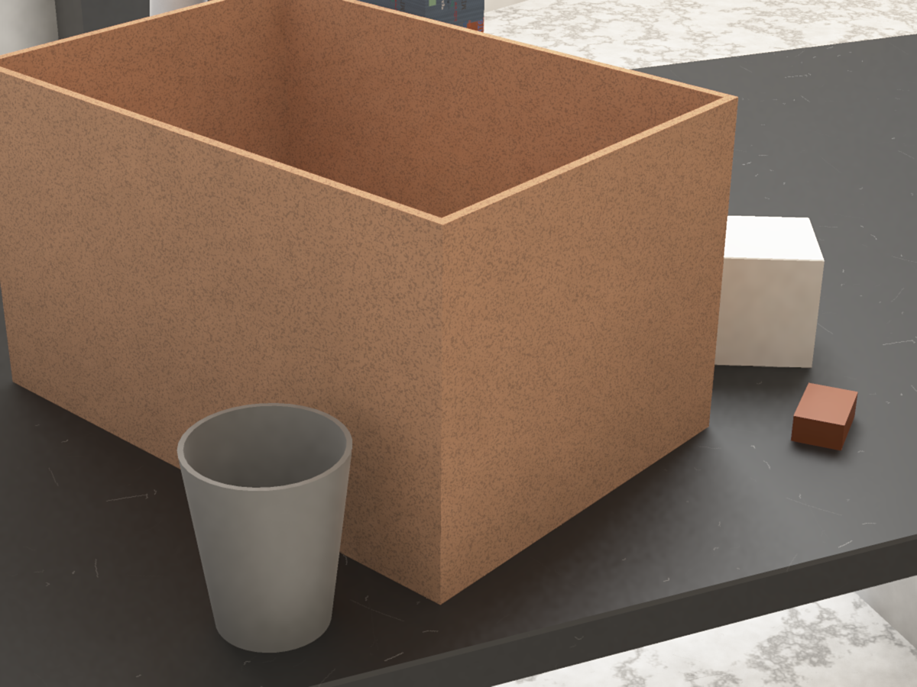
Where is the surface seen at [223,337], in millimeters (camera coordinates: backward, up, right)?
(-946, 3, -132)

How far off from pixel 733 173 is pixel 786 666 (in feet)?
2.690

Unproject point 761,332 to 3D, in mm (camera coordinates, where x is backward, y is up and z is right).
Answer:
(-1137, 7, 205)

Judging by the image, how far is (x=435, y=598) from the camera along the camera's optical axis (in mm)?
899

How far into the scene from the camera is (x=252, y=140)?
121.2cm

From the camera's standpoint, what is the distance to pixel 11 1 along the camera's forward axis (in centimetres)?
355.7

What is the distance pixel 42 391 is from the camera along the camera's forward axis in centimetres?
109.7

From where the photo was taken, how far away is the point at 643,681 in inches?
80.25

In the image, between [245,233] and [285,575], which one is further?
[245,233]

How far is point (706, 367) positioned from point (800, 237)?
0.153m

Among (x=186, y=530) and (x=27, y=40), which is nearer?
(x=186, y=530)

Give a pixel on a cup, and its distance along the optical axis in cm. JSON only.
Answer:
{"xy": [270, 528], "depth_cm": 81.3}

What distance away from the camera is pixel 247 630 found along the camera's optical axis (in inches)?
33.57

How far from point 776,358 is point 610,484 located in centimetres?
20.6

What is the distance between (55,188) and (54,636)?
28.3 cm

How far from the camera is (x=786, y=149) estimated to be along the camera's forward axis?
5.040 feet

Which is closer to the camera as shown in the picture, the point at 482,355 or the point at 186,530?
the point at 482,355

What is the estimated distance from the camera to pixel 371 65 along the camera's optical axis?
115.7cm
